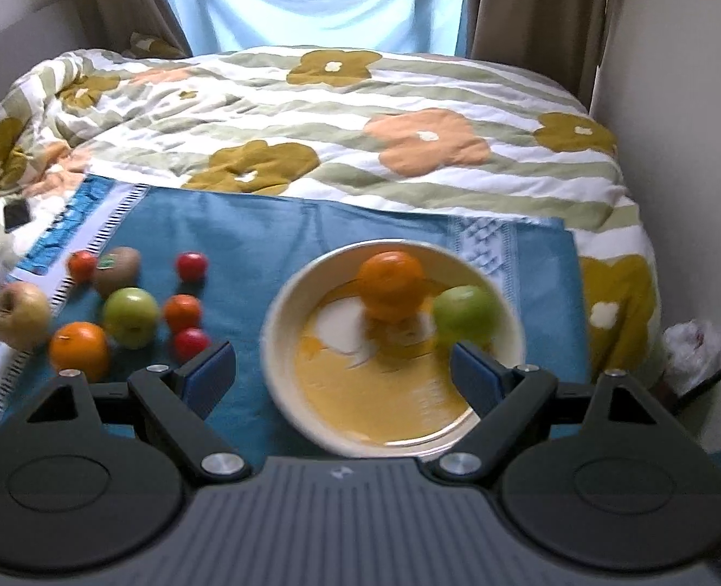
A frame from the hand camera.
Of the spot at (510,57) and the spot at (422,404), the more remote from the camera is the spot at (510,57).
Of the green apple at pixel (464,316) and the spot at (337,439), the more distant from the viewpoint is the green apple at pixel (464,316).
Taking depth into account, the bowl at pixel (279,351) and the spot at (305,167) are 22.9 in apart.
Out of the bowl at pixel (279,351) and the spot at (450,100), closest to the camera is the bowl at pixel (279,351).
